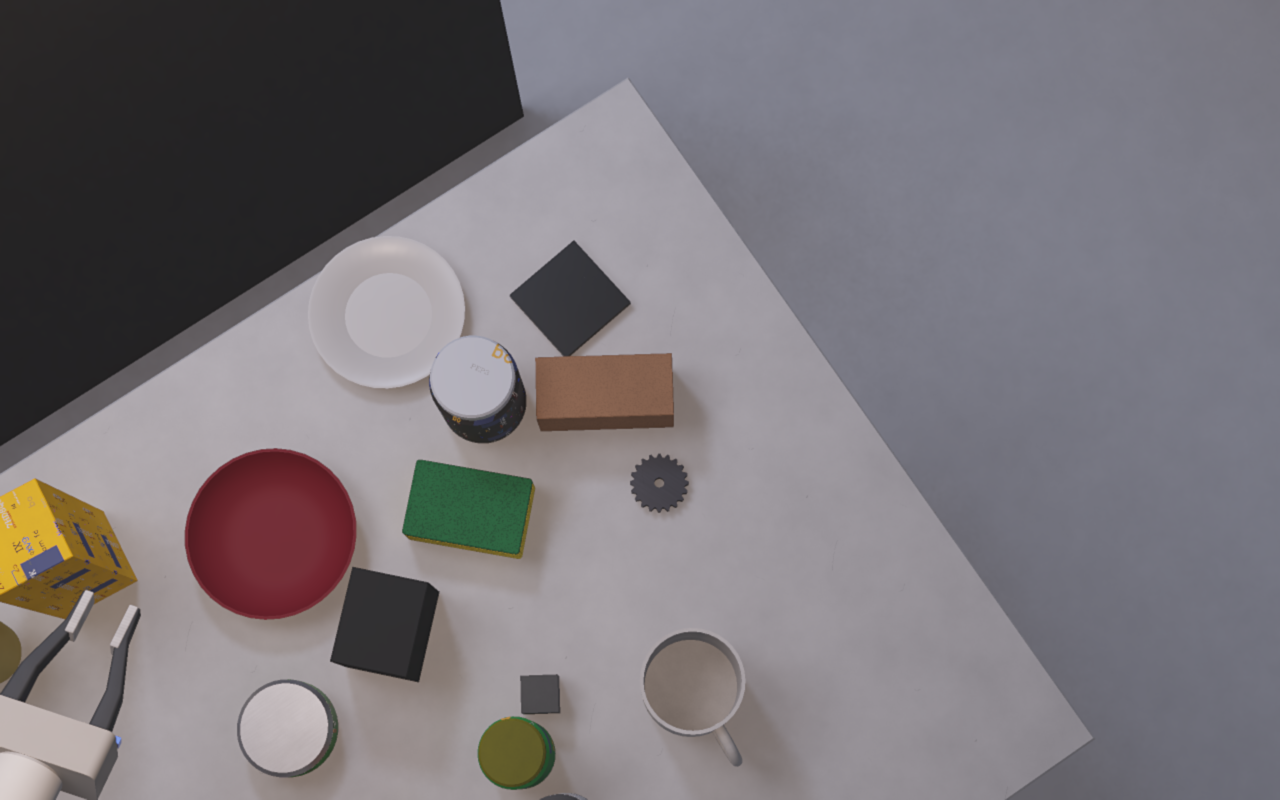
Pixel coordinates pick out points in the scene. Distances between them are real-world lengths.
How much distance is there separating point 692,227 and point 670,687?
0.431 m

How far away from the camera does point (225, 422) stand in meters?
1.696

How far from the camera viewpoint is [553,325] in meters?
1.702

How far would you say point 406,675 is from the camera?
5.132 ft

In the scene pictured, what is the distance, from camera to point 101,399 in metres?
2.533

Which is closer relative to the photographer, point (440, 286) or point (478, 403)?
point (478, 403)

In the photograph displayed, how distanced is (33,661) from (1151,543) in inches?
63.03

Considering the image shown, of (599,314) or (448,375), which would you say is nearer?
(448,375)

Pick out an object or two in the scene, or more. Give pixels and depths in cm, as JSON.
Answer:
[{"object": "box", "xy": [604, 392], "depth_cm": 163.5}]

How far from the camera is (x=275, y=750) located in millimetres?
1601

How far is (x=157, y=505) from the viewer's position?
168.1 cm

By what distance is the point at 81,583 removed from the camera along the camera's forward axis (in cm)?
157.3

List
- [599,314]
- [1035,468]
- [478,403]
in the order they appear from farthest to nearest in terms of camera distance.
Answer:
[1035,468], [599,314], [478,403]

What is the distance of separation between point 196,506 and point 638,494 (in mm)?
399

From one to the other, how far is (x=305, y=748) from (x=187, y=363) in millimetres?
378

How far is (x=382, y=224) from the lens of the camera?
8.463ft

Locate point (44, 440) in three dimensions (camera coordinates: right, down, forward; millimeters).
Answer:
(-820, 56, 2522)

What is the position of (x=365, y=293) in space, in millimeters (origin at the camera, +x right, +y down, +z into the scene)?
(-257, -100, 1716)
